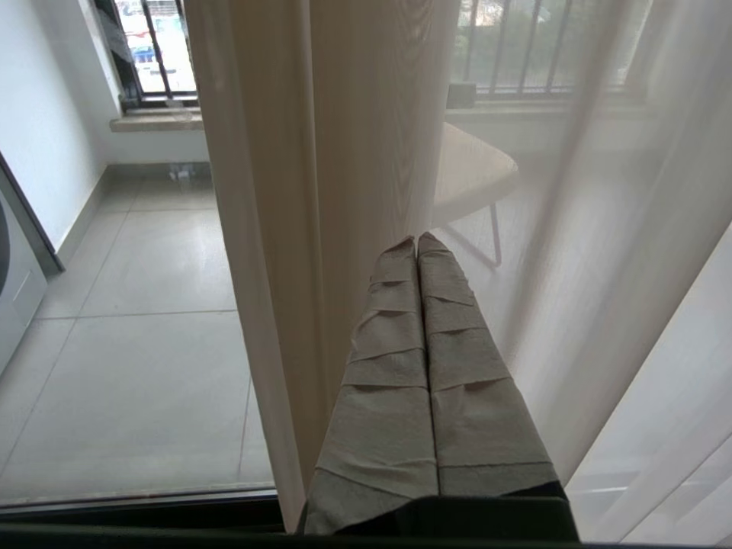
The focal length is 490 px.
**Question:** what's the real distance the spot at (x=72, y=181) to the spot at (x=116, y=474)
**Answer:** 1.2 m

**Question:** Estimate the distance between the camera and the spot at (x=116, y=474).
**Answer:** 1.2 m

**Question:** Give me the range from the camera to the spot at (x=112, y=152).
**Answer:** 2.1 m

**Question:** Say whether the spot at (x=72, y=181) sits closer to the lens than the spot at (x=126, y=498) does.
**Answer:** no

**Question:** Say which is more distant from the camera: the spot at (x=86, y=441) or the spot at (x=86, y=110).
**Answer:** the spot at (x=86, y=110)

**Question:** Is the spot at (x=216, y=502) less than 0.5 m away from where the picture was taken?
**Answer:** no

